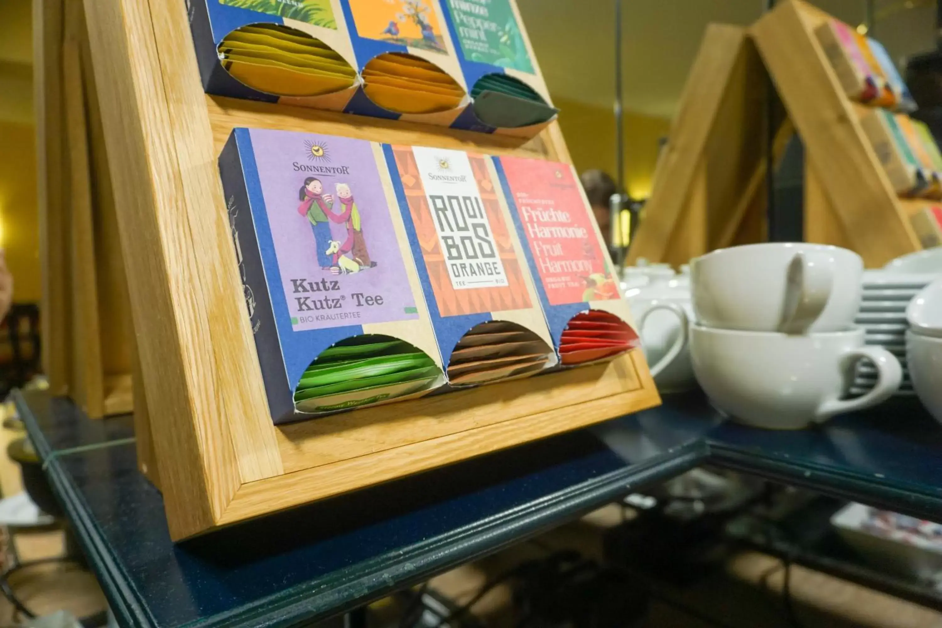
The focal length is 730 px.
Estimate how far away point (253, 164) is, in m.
0.319
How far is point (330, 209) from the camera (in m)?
0.336
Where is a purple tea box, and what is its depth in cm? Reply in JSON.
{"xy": [318, 255], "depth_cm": 32.4}
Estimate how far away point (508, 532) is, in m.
0.333
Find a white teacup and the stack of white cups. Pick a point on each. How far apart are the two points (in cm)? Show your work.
White teacup: at (787, 374), depth: about 42.5 cm
Stack of white cups: at (782, 333), depth: about 42.6 cm
Gap in the image plane: about 2.4 cm
Depth gap = 42.6 - 42.5 = 0.1 cm
Straight-line distance = sqrt(gap in the image plane^2 + depth gap^2) = sqrt(2.4^2 + 0.1^2) = 2.4 cm
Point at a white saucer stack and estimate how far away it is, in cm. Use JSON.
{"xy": [886, 321], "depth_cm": 48.1}
